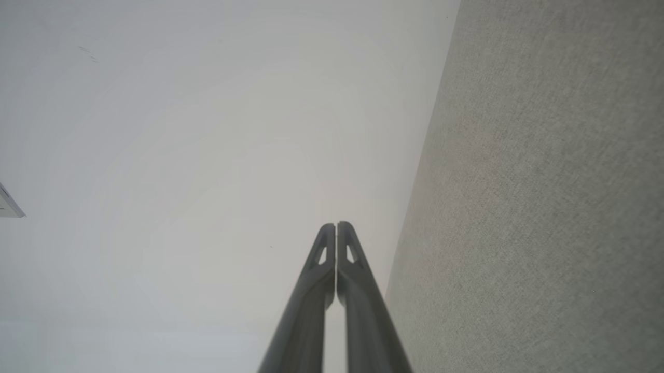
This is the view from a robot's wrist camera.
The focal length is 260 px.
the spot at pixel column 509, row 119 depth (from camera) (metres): 0.203
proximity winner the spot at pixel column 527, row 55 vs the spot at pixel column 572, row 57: spot at pixel column 572, row 57
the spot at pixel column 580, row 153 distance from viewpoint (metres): 0.141
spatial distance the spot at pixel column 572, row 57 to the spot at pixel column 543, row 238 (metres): 0.114
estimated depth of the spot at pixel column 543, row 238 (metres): 0.168
